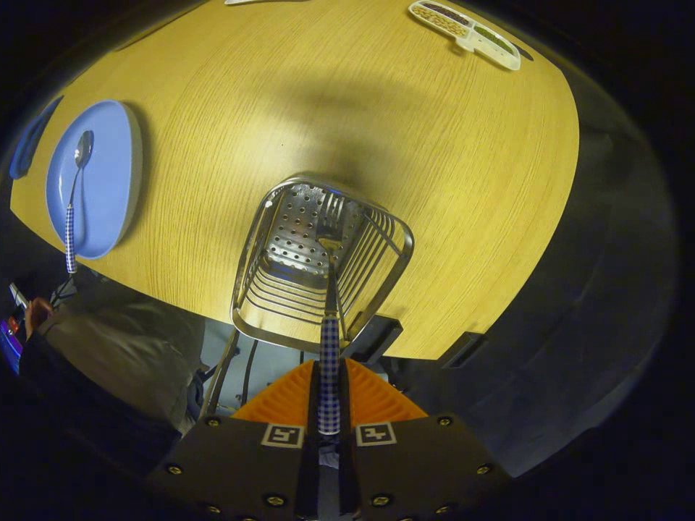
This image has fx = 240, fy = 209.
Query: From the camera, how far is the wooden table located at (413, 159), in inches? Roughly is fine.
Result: Somewhere near 7 in.
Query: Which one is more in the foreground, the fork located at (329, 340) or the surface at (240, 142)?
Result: The fork located at (329, 340) sits closer.
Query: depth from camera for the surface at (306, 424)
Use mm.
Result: Around 69 mm.
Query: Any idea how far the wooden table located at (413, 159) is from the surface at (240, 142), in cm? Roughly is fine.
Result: Close to 15 cm.
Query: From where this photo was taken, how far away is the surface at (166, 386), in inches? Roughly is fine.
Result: Depth: 11 in.
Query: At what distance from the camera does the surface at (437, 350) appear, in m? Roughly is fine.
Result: 0.33 m.
